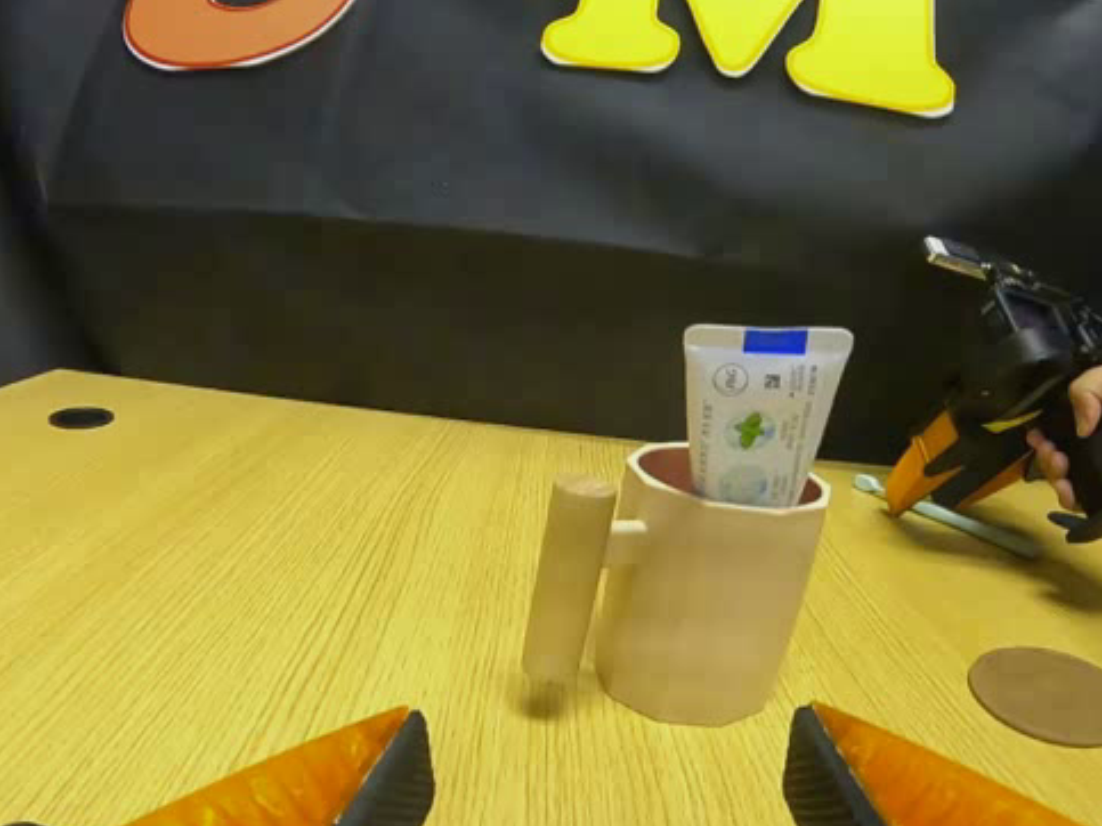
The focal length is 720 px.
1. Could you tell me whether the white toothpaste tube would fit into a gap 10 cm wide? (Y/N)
Y
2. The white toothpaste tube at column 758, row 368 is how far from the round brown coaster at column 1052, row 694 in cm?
23.2 cm
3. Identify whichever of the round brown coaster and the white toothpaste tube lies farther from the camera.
the round brown coaster
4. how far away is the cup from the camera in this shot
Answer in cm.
21.7 cm
